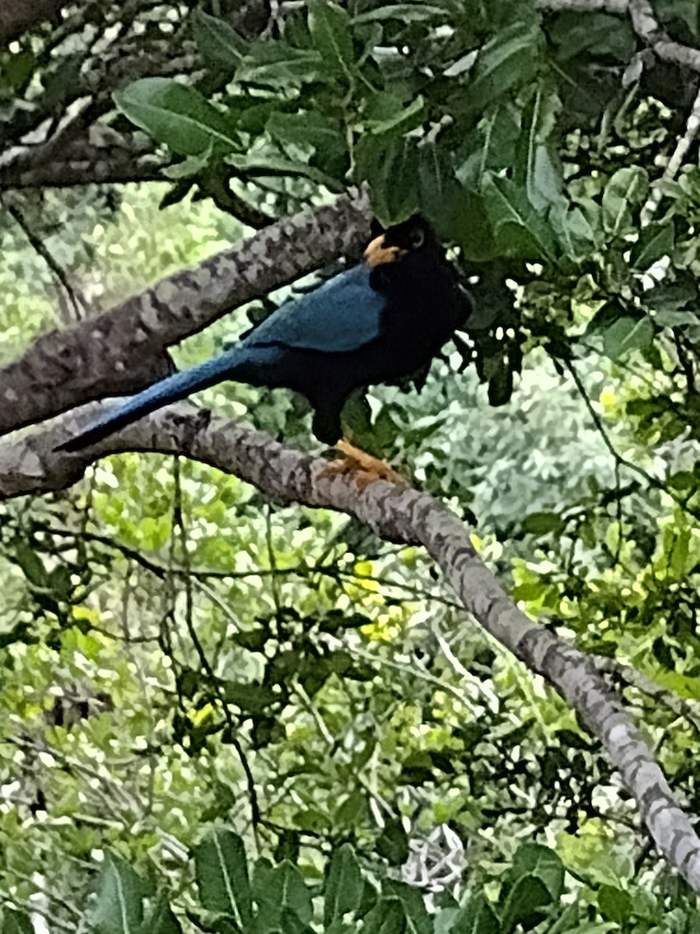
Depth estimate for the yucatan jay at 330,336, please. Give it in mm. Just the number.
1309
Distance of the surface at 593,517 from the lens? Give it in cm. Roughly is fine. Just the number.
136
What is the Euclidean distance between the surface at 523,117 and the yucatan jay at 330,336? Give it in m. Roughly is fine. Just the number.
0.33
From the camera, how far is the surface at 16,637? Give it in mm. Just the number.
1392
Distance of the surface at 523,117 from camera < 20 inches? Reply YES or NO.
NO
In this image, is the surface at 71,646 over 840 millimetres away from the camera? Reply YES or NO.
YES
